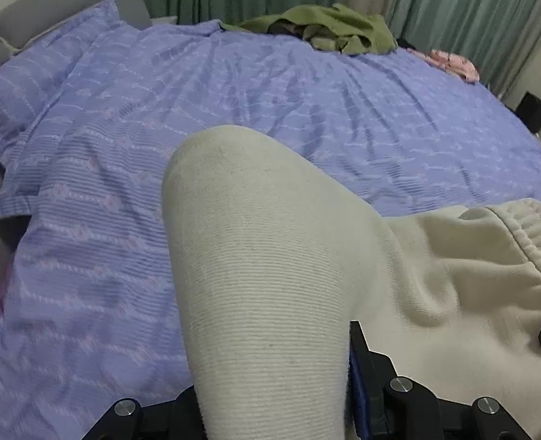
Is the bed at pixel (357, 123) more in the foreground than the surface at (374, 81)?
yes
Depth reading at the surface at (211, 230)?
Close to 9.4 cm.
From the camera, how far is the surface at (93, 131)?
Looks like 41.9 cm.
Estimate depth: the surface at (169, 423).
Its depth is about 6.6 cm.
Which is farther away in this picture, the surface at (230, 122) or the surface at (155, 122)?
The surface at (230, 122) is further.
